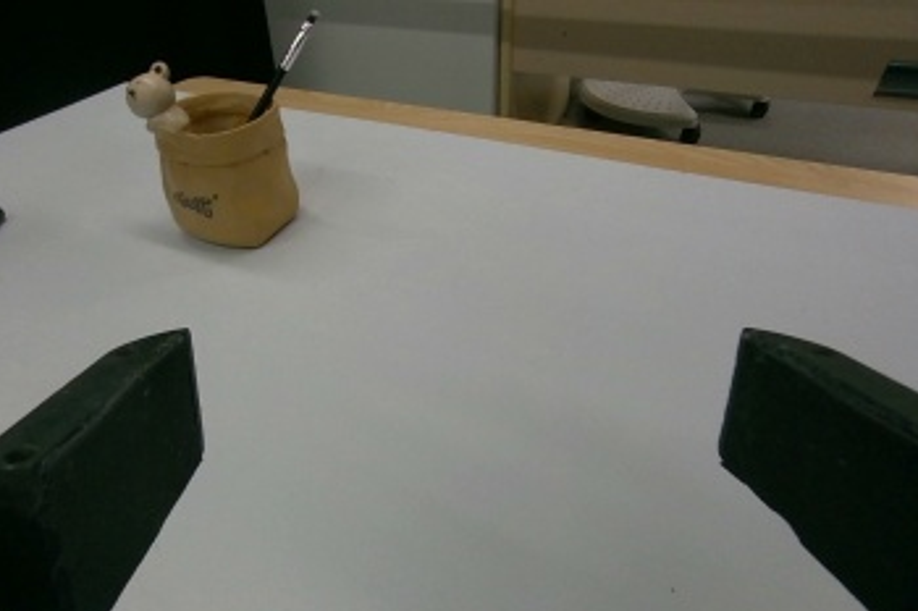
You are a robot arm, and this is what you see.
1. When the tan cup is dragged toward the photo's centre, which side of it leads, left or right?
right
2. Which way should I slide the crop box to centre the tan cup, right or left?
left
